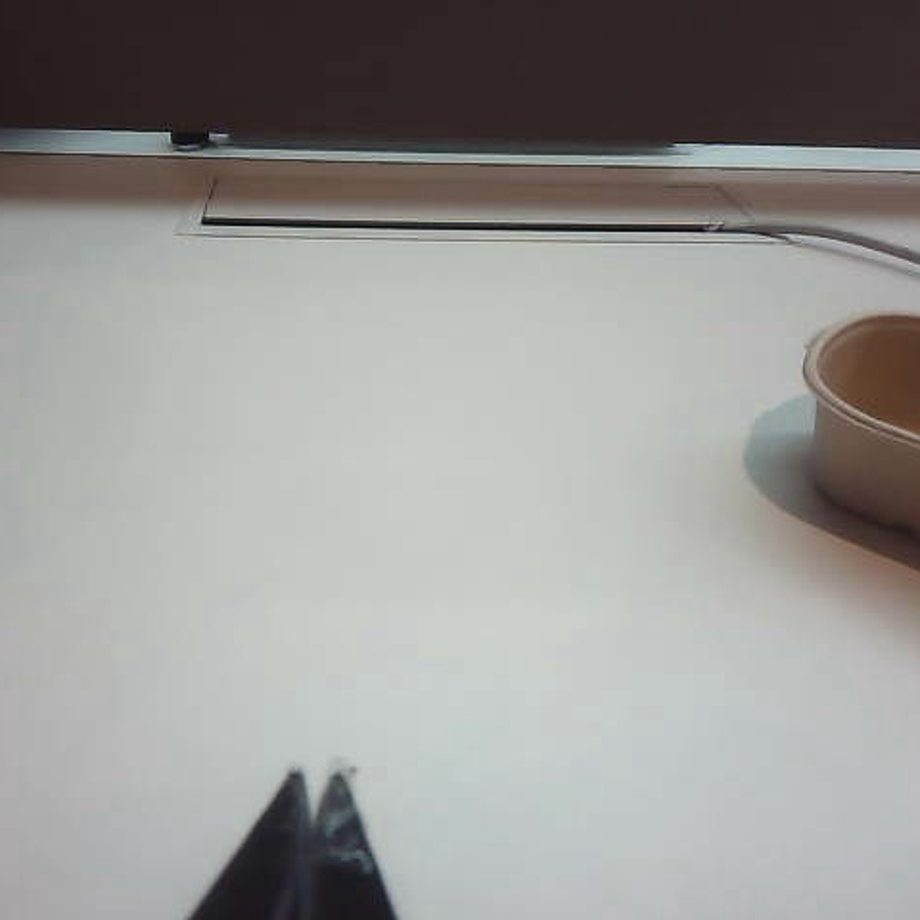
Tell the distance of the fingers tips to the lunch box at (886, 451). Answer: roughly 282 mm
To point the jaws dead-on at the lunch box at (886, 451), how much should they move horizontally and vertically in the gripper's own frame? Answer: 177 mm right, then 67 mm down
